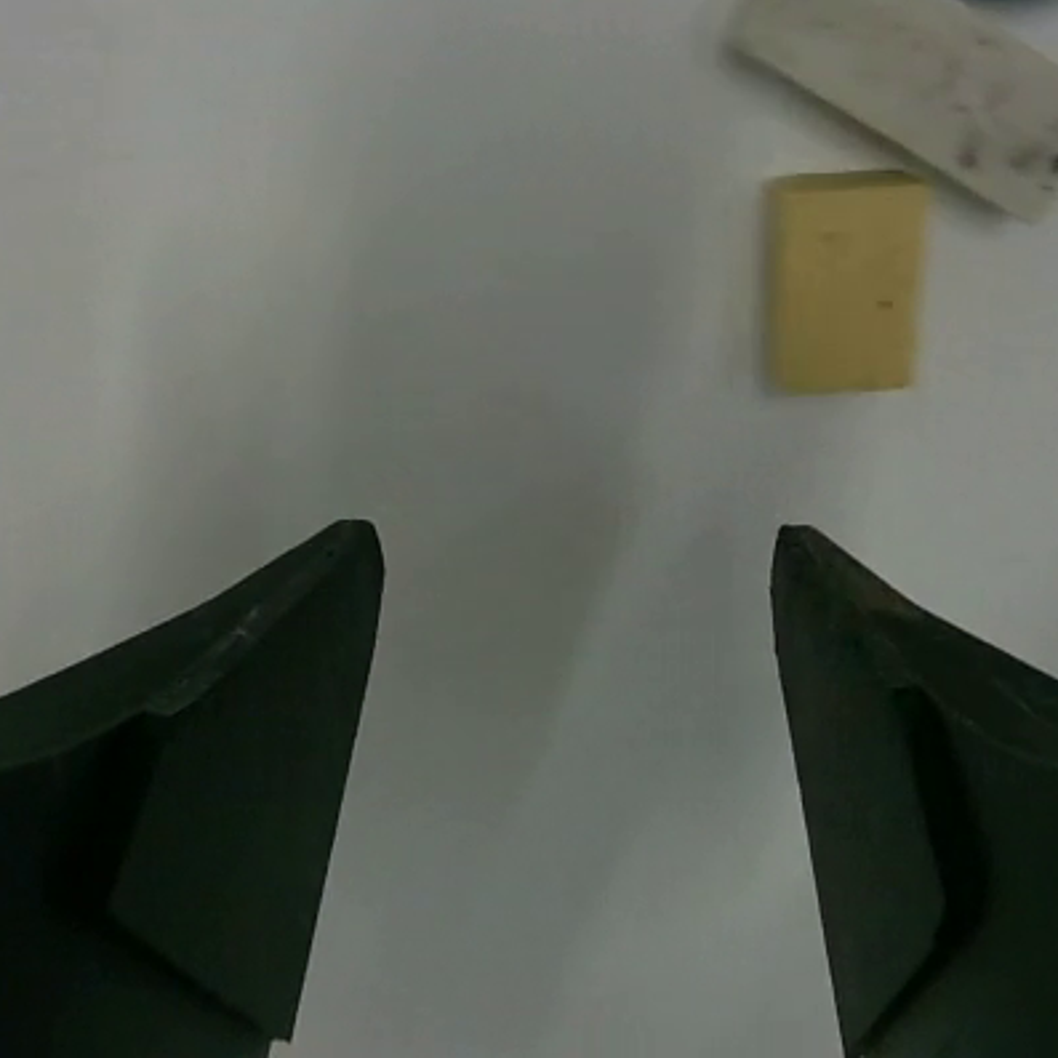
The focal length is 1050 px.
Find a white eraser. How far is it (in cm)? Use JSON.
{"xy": [920, 59], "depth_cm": 14.4}
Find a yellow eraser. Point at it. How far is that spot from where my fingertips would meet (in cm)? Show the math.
Where the fingertips would meet: at (570, 546), depth: about 14.9 cm
Yellow eraser: at (846, 283), depth: about 15.7 cm
Ahead = object depth - fingertip depth = 15.7 - 14.9 = 0.8 cm
Right of the fingertips: about 4.1 cm
Down from the fingertips: about -3.9 cm
Total distance = sqrt(ahead^2 + right^2 + down^2) = sqrt(0.8^2 + 4.1^2 + (-3.9)^2) = 5.7 cm
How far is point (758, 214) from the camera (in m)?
0.16
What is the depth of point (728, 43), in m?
0.15
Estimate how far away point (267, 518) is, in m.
0.18
